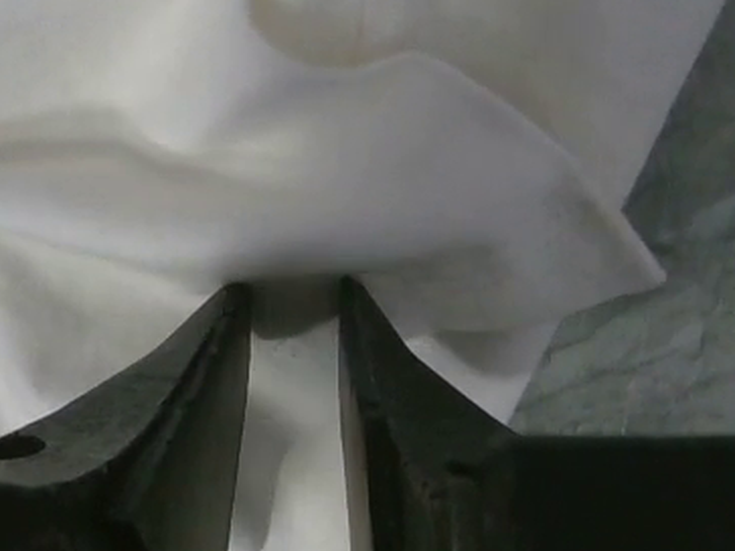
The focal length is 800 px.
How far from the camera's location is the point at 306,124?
12.9 centimetres

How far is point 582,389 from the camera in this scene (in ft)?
0.541

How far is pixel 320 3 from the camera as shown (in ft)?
0.396

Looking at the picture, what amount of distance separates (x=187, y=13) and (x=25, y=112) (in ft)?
0.115

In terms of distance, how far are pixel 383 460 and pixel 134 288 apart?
0.273 ft

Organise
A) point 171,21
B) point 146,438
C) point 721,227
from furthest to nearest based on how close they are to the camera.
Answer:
point 721,227
point 171,21
point 146,438

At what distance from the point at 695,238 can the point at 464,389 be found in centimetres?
5.2

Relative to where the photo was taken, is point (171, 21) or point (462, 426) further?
point (171, 21)

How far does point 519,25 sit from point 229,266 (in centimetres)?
6.3

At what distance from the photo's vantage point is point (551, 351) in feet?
0.526

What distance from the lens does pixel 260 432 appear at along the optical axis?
0.164 m

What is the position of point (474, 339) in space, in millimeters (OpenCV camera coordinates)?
(20, 12, 156)

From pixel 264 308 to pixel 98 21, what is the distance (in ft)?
0.193

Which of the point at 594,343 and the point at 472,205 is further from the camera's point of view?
the point at 594,343

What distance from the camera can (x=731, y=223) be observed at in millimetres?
142

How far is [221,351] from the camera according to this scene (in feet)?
0.405

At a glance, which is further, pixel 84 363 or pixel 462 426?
pixel 84 363

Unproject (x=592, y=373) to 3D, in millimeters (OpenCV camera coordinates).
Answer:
(44, 19, 162)

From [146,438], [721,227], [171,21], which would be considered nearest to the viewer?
[146,438]

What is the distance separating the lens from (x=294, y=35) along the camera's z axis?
4.87 inches

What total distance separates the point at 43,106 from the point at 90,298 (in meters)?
0.039

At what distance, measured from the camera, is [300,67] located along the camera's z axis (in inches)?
4.91

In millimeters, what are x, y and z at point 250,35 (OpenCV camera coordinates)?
(-19, -38, 122)
